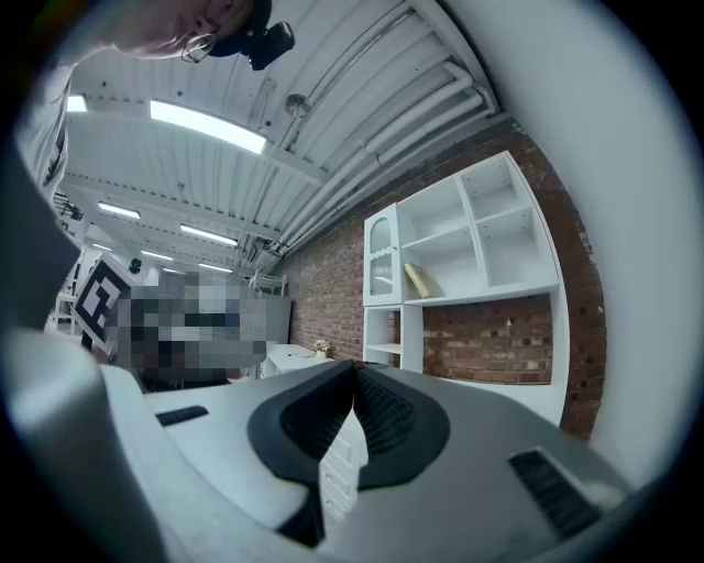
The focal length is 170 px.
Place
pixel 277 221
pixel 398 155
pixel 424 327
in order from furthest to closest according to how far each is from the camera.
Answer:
pixel 277 221 > pixel 398 155 > pixel 424 327

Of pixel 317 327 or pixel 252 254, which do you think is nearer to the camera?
pixel 317 327

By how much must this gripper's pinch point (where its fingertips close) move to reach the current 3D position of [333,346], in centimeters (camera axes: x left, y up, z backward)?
(20.3, -68.2, -163.4)

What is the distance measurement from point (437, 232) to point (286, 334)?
2666 mm

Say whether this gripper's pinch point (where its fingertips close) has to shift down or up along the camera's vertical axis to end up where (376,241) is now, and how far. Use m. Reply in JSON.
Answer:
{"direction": "up", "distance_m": 0.314}

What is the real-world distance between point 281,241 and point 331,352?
2205 mm

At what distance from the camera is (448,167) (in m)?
1.070

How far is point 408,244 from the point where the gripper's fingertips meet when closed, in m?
0.895

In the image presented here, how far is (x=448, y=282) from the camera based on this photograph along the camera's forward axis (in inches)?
35.94

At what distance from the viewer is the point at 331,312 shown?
1.892 metres

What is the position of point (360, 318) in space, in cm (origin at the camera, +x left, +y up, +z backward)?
(-6.7, -35.8, -152.2)

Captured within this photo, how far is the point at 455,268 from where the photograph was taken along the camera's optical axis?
889mm

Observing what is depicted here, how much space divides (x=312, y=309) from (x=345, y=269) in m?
0.826

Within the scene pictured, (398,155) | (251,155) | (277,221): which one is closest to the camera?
(398,155)

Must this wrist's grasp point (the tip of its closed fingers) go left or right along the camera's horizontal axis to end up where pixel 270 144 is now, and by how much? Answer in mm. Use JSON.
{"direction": "left", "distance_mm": 901}

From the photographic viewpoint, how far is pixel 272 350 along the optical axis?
185.3 cm

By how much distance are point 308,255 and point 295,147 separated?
1.629 metres

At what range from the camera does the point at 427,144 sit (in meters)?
1.079

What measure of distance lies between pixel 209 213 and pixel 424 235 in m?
3.627

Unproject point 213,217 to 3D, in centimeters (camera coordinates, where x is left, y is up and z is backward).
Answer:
(264.8, 120.0, -250.5)

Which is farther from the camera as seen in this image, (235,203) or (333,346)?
(235,203)

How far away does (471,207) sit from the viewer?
650mm

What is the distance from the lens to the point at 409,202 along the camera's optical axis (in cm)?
96.7

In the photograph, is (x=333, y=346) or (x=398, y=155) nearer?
(x=398, y=155)

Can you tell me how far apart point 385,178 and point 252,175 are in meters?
1.773

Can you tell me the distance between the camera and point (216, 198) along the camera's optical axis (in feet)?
7.193

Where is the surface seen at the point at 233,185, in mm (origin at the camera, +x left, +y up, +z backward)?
(1784, 1421, -1970)
